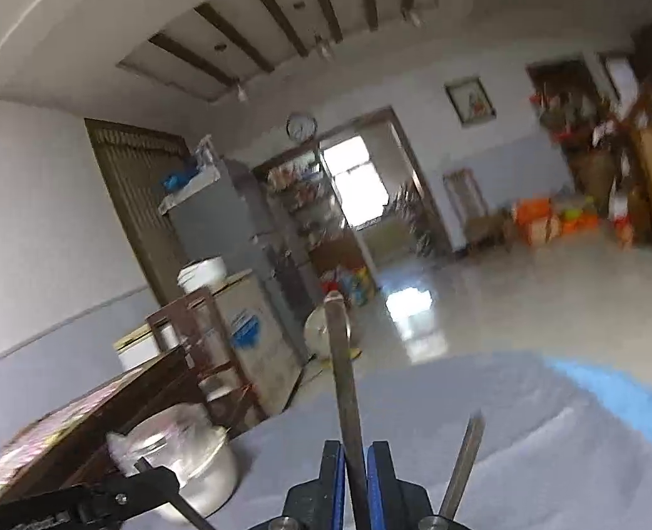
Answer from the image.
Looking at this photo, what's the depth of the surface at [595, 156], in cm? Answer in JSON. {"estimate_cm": 352.6}
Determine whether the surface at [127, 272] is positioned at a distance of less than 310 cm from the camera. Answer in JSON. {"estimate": true}
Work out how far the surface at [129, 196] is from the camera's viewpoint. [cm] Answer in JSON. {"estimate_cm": 266.1}
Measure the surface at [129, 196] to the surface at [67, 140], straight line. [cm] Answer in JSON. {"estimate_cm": 70.1}
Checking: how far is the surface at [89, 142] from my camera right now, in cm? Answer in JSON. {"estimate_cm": 239.2}
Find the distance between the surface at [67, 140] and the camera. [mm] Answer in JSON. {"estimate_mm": 2159}
